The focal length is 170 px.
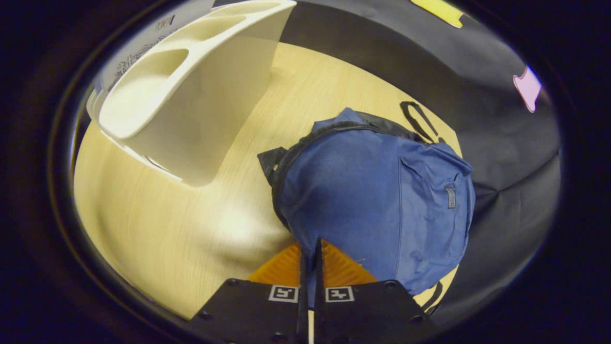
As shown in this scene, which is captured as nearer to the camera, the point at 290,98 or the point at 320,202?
the point at 320,202

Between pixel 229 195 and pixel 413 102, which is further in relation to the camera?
pixel 413 102

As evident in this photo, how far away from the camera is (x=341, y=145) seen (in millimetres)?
226

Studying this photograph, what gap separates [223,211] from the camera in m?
0.213

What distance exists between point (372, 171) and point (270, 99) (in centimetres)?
23.2

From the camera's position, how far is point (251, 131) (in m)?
0.263

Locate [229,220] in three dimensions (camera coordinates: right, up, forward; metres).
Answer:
(-0.106, -0.075, 0.211)

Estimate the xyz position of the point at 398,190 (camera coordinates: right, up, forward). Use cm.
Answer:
(13.2, -2.8, 21.4)

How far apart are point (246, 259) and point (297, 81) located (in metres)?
0.390

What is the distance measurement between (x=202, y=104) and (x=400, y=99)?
1.631 feet

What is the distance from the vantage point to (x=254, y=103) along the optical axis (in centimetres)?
26.8

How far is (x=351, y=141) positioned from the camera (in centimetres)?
23.3

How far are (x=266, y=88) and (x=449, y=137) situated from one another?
0.604 meters

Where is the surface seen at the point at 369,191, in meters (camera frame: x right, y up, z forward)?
(0.082, -0.027, 0.204)

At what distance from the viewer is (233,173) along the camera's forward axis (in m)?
0.234

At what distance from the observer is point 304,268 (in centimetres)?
9.4

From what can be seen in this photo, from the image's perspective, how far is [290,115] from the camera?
290mm

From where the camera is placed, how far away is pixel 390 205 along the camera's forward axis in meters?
0.202

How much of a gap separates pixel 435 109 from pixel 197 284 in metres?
0.809

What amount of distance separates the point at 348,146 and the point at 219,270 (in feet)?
0.903

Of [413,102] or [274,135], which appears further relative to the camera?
[413,102]

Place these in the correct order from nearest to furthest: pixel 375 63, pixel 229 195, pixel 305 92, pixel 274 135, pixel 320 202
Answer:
pixel 320 202 < pixel 229 195 < pixel 274 135 < pixel 305 92 < pixel 375 63

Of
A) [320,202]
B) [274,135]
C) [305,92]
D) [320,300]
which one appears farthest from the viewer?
[305,92]
